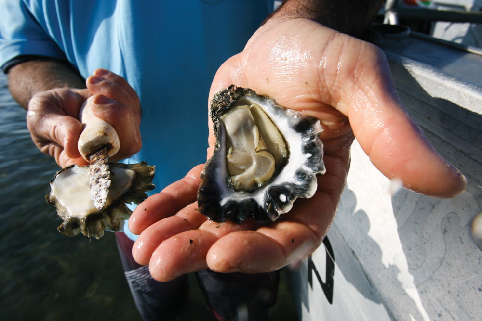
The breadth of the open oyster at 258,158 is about 67 millimetres.
